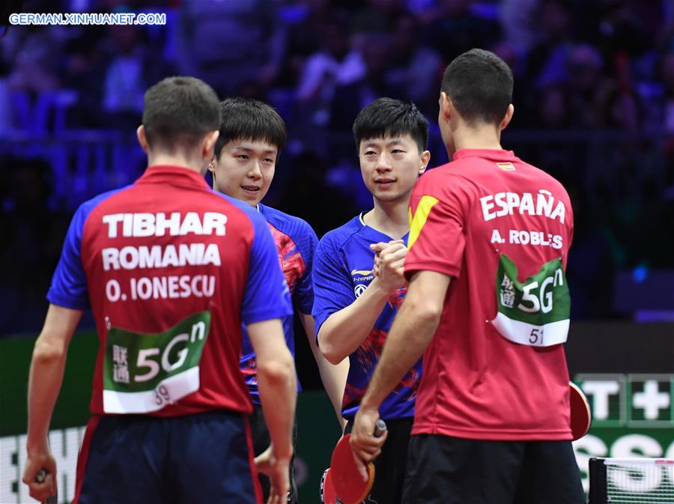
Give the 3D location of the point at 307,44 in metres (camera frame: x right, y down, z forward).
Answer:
(-0.27, -1.86, 18.58)

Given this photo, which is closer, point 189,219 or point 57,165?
point 189,219

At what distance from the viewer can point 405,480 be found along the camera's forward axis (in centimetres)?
673

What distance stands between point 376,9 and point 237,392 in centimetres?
1286

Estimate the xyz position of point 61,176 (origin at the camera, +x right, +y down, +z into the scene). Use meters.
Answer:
(-2.21, -0.60, 16.53)

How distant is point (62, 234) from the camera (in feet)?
54.7

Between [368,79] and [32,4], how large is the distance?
3133 millimetres

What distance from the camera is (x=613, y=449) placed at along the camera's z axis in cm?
1401

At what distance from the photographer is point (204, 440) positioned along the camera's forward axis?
6016 mm

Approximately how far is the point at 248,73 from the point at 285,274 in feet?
30.8

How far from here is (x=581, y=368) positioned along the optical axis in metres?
14.7

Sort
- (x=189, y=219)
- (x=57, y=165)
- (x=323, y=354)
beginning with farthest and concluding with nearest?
(x=57, y=165) > (x=323, y=354) > (x=189, y=219)

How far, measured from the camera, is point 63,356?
6.17 m

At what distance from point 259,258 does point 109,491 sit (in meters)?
0.82

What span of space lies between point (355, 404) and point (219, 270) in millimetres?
2263

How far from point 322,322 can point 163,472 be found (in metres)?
2.19

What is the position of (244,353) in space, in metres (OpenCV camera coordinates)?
(-0.36, 0.40, 8.13)

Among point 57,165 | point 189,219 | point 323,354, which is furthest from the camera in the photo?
point 57,165

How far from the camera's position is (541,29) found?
715 inches

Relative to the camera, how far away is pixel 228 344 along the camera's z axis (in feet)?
20.2

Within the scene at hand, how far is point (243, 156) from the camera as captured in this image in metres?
8.53

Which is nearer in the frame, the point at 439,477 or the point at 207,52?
the point at 439,477

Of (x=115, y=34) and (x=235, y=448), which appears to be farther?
(x=115, y=34)
